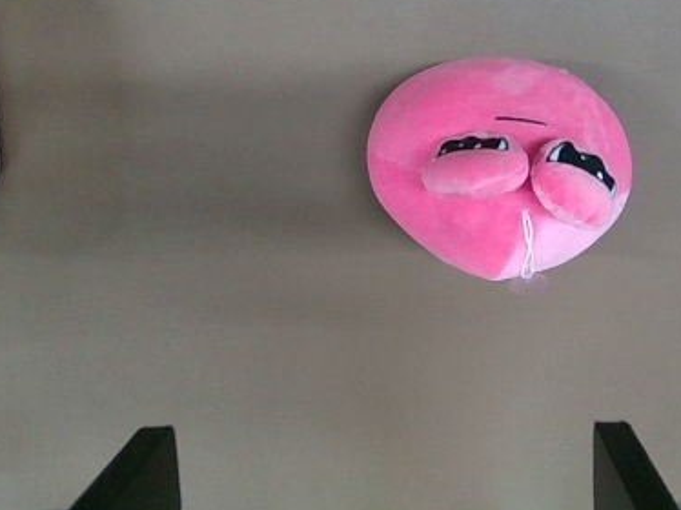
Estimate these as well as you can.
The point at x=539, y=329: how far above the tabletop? 0.0 centimeters
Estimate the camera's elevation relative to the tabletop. 56.7 centimeters
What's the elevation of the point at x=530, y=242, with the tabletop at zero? 13.8 centimeters
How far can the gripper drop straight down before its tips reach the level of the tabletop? 42.6 centimeters
